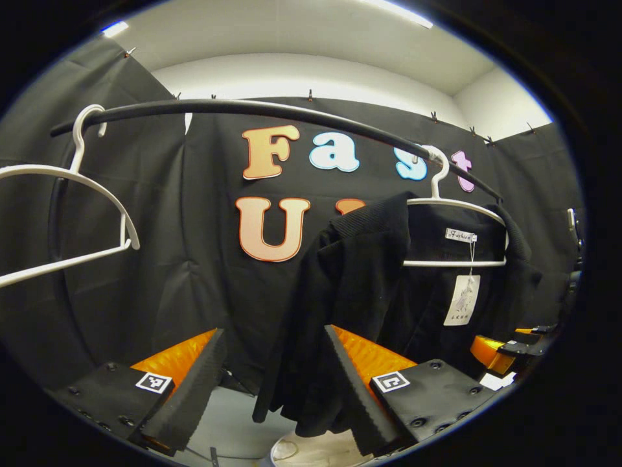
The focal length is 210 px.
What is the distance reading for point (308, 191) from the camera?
0.89 meters

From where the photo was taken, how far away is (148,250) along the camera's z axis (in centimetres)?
61.8

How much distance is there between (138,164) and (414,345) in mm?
1028

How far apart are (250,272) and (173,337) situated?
0.51m

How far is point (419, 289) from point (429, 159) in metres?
0.22

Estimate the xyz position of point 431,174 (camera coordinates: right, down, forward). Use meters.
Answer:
(0.648, -0.341, 0.915)

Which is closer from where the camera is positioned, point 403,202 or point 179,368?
point 179,368

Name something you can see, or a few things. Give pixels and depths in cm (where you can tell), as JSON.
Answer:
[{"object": "paper tag", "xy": [462, 299]}, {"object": "garment", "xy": [353, 292], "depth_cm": 25.5}]

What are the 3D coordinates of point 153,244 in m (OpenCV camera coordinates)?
(-0.621, 0.047, 0.648)

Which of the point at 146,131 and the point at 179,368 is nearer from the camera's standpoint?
the point at 179,368

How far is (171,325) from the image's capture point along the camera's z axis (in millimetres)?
661

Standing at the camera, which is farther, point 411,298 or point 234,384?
point 234,384

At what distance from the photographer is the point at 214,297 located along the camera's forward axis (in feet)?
2.89

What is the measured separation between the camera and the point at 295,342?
0.29 metres

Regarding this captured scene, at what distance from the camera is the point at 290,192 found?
88.9cm

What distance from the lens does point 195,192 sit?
86.0cm

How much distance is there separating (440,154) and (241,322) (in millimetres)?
1050

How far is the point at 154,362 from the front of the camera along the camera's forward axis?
2.47 inches
